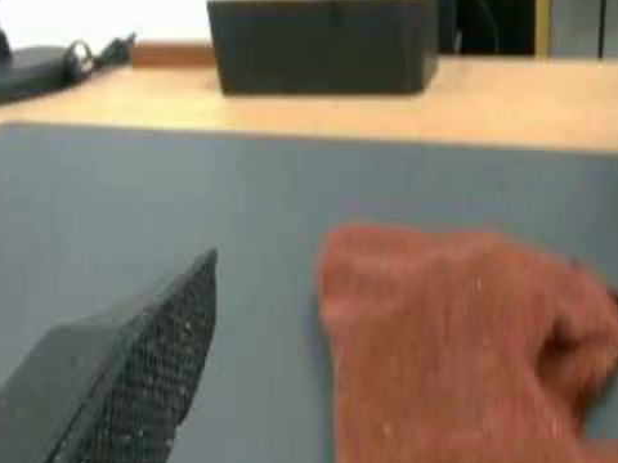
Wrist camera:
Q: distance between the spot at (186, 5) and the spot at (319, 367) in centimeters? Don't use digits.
Seventy centimetres

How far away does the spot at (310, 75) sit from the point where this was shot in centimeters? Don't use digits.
Sixty-eight centimetres

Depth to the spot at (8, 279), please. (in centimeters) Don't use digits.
Forty-two centimetres

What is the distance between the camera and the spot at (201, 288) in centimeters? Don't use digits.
Twelve centimetres

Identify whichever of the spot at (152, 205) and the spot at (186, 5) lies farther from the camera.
The spot at (186, 5)

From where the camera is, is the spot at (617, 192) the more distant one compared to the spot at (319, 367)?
Yes

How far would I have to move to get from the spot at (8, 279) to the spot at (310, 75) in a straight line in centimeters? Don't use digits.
Thirty-five centimetres

